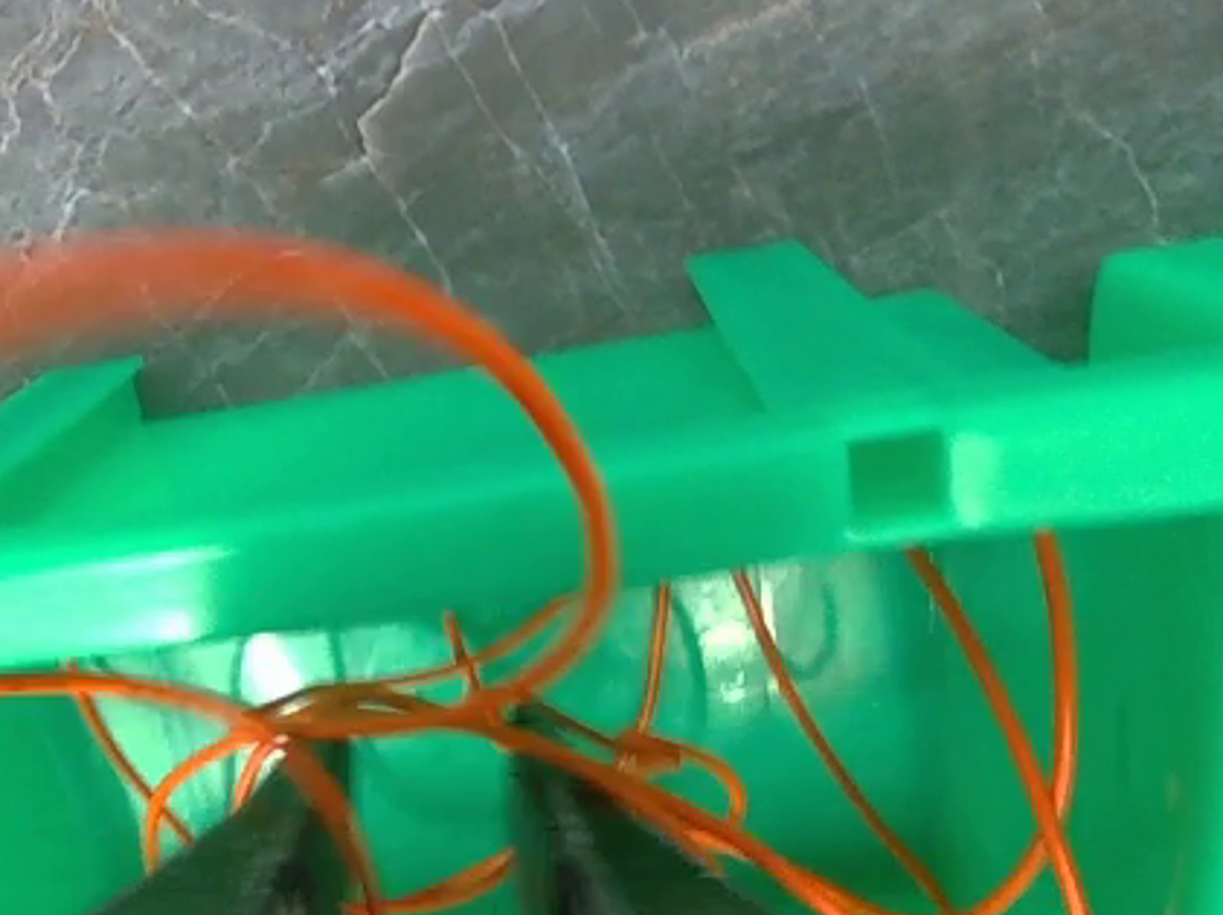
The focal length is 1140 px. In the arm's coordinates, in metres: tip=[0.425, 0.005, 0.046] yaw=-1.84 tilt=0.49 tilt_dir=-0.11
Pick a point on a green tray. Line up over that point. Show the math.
Green tray: at (259, 553)
Spot straight below the gripper: (443, 650)
Error right in the image ≈ -0.008 m
Error up in the image ≈ 0.044 m
Image right, in the arm's axes = (cos(yaw), sin(yaw)) = (cos(-1.84), sin(-1.84)) = (-0.266, -0.964)
Image up, in the arm's axes = (-sin(yaw), cos(yaw)) = (0.964, -0.266)
Move = error right · image right + error up · image up = -0.008 · (-0.266, -0.964) + 0.044 · (0.964, -0.266) = (0.045, -0.004) m
Goal = tip + move = (0.425, 0.005) + (0.045, -0.004) = (0.470, 0.001) m
Distance to move = √(0.045² + (-0.004)²) = 0.045 m
Lined up before moving (within 0.02 m)? 0.045 ≥ 0.02, so no
